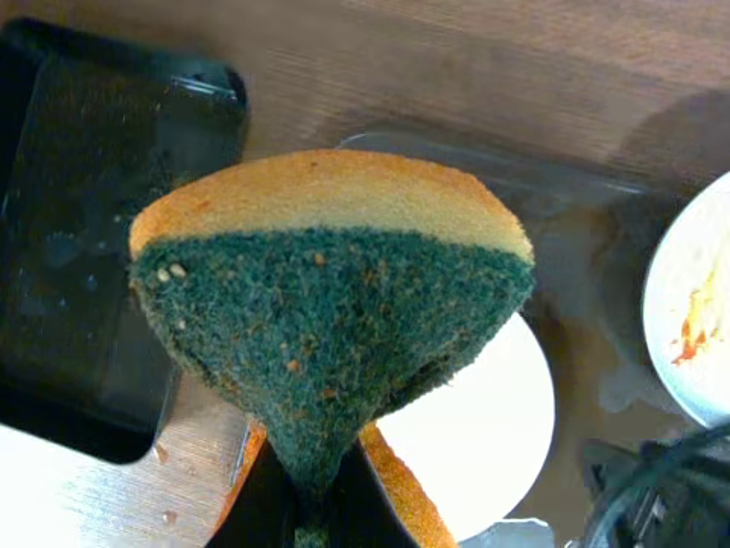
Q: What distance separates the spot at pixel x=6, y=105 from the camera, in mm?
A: 330 mm, roughly.
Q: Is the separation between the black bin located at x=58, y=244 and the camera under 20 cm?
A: no
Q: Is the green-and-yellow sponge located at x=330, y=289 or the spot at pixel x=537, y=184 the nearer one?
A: The green-and-yellow sponge located at x=330, y=289 is nearer the lens.
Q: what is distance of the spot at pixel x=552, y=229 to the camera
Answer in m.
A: The spot at pixel x=552, y=229 sits about 0.346 m away.
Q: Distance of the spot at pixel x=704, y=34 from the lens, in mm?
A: It's 347 mm away.
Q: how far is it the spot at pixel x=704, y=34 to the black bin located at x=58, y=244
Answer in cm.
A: About 47.3 cm.
